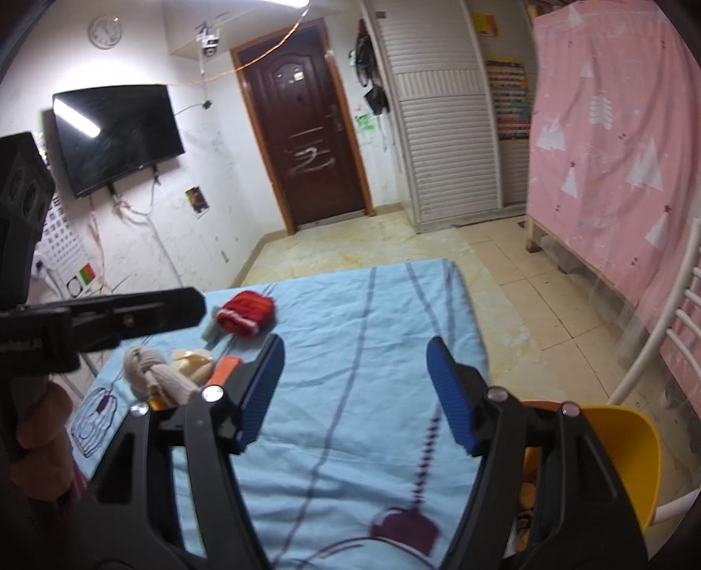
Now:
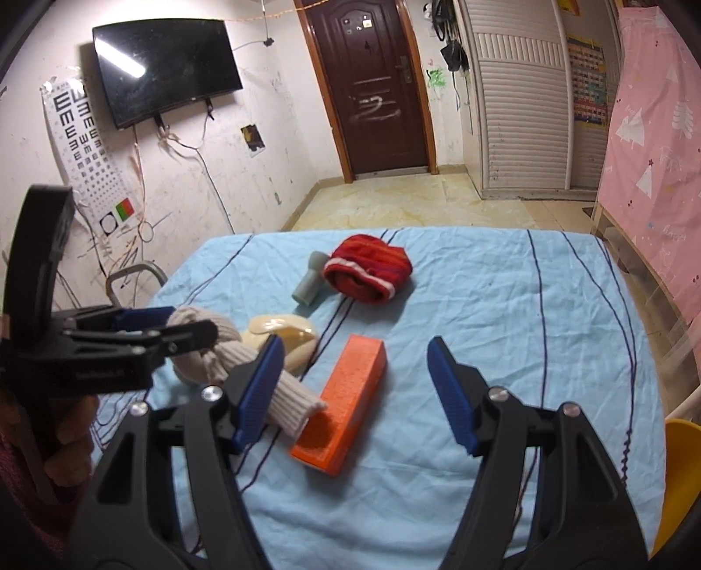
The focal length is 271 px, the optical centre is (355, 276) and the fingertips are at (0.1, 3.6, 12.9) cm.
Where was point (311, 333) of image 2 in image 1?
[210, 359]
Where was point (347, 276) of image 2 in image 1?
[228, 320]
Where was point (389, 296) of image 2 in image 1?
[254, 331]
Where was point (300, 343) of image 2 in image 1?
[201, 365]
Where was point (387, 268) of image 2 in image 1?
[255, 313]
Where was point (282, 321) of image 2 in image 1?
[193, 352]
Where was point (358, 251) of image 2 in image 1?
[239, 303]
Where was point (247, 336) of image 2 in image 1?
[171, 362]
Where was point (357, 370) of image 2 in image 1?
[222, 377]
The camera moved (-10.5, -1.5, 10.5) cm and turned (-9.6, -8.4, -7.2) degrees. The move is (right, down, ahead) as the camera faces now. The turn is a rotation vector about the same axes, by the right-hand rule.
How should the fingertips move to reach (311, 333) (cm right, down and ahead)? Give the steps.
Same point in image 1: (210, 359)
Lens distortion: too large to triangulate
Depth by eye ≈ 20.5 cm
Right of the camera = (x − centre x) × depth / focal length = (311 − 355) × 20.5 / 271 = -3.3 cm
Down from the camera = (y − centre y) × depth / focal length = (333 − 276) × 20.5 / 271 = 4.3 cm
Offset = (right, down, depth) − fingertips = (-3.3, 4.3, 20.5) − (0.1, 3.6, 12.9) = (-3.4, 0.7, 7.6) cm
Would closing now pinch that exact spot? no
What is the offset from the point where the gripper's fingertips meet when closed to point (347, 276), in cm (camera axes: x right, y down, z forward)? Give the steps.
Same point in image 1: (228, 320)
Lens distortion: too large to triangulate
Depth by eye ≈ 21.9 cm
Right of the camera = (x − centre x) × depth / focal length = (347 − 355) × 21.9 / 271 = -0.6 cm
Down from the camera = (y − centre y) × depth / focal length = (276 − 276) × 21.9 / 271 = 0.0 cm
Offset = (right, down, depth) − fingertips = (-0.6, 0.0, 21.9) − (0.1, 3.6, 12.9) = (-0.7, -3.6, 9.0) cm
Would closing now pinch that exact spot? no
